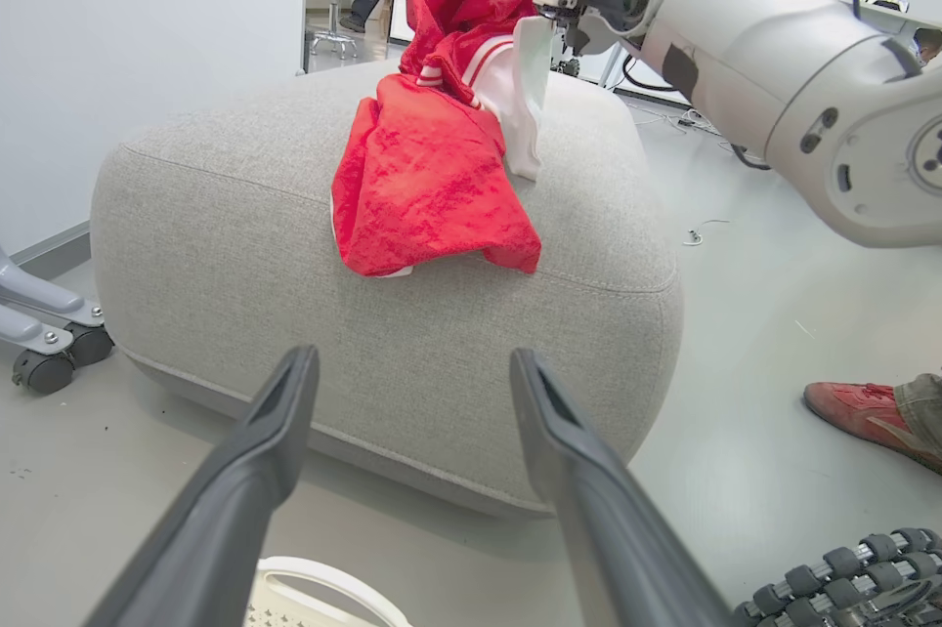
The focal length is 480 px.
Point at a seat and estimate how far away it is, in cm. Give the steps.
Pixel: (214, 225)
Edges: (92, 253), (683, 310)
Apparent size = sqrt((683 - 92)^2 + (310 - 253)^2) = 594 px
Actual size ≈ 52.6 cm
Distance = focal length * actual size / apparent size = 480 * 52.6 / 594 = 42.5 cm
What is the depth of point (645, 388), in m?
0.372
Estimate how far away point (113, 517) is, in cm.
48.5
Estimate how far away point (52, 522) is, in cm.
46.9
